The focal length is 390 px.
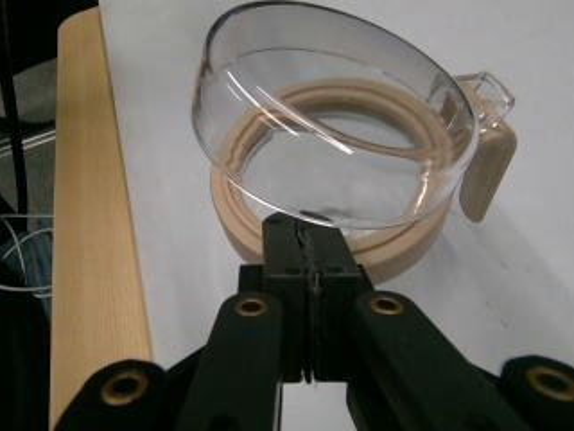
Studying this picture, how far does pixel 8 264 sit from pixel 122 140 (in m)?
0.14

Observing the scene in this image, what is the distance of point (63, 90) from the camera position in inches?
12.30

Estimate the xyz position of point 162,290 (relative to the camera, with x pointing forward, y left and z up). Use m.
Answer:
(0.212, 0.069, -0.041)

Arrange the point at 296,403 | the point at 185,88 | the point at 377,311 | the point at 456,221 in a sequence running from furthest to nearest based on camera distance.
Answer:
the point at 185,88 > the point at 456,221 > the point at 296,403 > the point at 377,311

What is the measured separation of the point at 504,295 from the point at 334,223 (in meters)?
0.14

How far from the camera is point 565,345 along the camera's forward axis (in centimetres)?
17.7

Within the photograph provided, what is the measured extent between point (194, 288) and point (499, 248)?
159 millimetres

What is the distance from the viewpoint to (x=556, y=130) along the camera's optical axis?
9.29 inches

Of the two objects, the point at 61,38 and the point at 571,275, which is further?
the point at 61,38

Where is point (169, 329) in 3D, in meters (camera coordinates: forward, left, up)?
(0.200, 0.061, -0.059)

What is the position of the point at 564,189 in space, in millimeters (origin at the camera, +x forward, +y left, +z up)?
(216, -147, 14)

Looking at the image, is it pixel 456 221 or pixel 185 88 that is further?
pixel 185 88

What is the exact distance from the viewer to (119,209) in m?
0.25

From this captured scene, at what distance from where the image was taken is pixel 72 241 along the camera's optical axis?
23.8cm

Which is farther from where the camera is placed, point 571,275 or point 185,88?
point 185,88

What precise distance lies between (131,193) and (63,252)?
0.06 m

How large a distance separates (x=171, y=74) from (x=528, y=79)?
0.25m

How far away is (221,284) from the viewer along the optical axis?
8.24 inches

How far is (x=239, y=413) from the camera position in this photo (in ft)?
0.15

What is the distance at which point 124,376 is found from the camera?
54 millimetres

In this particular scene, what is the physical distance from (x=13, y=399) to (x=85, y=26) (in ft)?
1.05

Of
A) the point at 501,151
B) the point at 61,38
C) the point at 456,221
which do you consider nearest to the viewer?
the point at 501,151

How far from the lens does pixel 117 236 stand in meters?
0.23
